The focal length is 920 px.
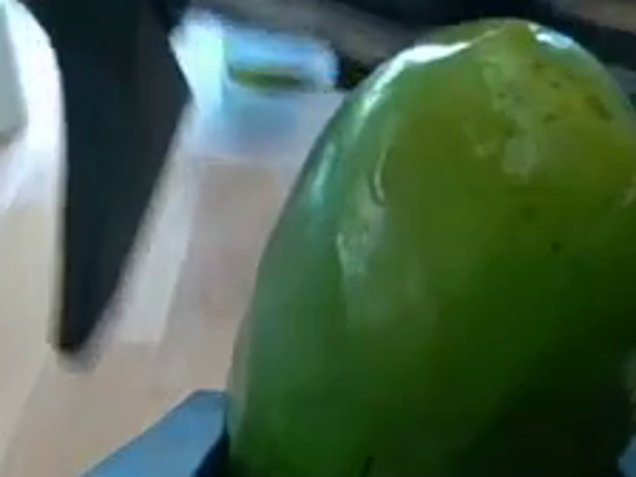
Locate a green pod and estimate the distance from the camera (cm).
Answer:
[444, 347], 7.3 cm

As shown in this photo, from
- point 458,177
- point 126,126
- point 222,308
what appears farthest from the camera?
point 222,308

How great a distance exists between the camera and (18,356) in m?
0.384

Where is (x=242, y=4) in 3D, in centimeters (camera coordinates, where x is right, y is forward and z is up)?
(-1.6, 19.4, 4.9)

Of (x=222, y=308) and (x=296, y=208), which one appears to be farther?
(x=222, y=308)

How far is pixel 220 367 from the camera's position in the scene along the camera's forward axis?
38.0cm

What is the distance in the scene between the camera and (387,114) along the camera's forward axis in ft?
0.252

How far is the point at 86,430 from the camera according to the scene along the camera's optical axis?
1.172 feet

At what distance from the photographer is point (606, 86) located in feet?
0.259

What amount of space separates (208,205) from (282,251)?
37.3 centimetres

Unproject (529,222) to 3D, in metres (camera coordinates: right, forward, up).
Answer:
(0.016, 0.072, 0.001)

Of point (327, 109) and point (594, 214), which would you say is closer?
point (594, 214)

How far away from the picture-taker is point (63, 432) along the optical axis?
356mm

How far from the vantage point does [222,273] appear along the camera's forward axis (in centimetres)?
41.9

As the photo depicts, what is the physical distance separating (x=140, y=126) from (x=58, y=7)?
1.12 inches

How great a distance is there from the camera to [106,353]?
385 mm

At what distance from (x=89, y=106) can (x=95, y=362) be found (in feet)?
0.724
